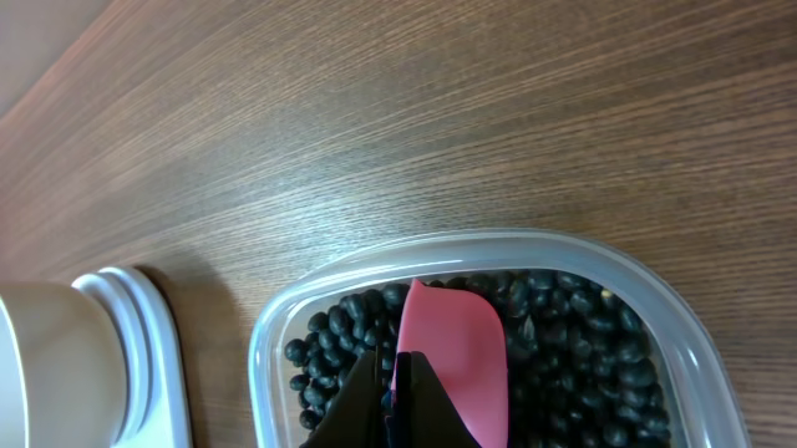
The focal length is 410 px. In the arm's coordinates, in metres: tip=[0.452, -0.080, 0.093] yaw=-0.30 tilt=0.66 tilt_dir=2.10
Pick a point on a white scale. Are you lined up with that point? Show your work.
White scale: at (156, 424)
Spot straight below the gripper: (489, 310)
Offset right in the image ≈ -0.262 m
Offset up in the image ≈ -0.120 m
Image right, in the arm's axes = (cos(yaw), sin(yaw)) = (cos(-0.30), sin(-0.30)) = (0.955, -0.296)
Image up, in the arm's axes = (-sin(yaw), cos(yaw)) = (0.296, 0.955)
Move = offset right × image right + offset up × image up = -0.262 × (0.955, -0.296) + (-0.120) × (0.296, 0.955) = (-0.286, -0.037) m
Goal = tip + move = (0.452, -0.080) + (-0.286, -0.037) = (0.166, -0.117) m
Distance to move = √((-0.286)² + (-0.037)²) = 0.288 m
Lined up (within 0.02 m)? 0.288 ≥ 0.02, so no
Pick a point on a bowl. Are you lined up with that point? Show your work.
Bowl: at (706, 408)
Spot straight below the gripper: (489, 310)
Offset right in the image ≈ 0.063 m
Offset up in the image ≈ -0.007 m
Image right, in the arm's axes = (cos(yaw), sin(yaw)) = (cos(-0.30), sin(-0.30)) = (0.955, -0.296)
Image up, in the arm's axes = (-sin(yaw), cos(yaw)) = (0.296, 0.955)
Move = offset right × image right + offset up × image up = 0.063 × (0.955, -0.296) + (-0.007) × (0.296, 0.955) = (0.058, -0.025) m
Goal = tip + move = (0.452, -0.080) + (0.058, -0.025) = (0.510, -0.105) m
Distance to move = √(0.058² + (-0.025)²) = 0.063 m
Lined up (within 0.02 m)? 0.063 ≥ 0.02, so no
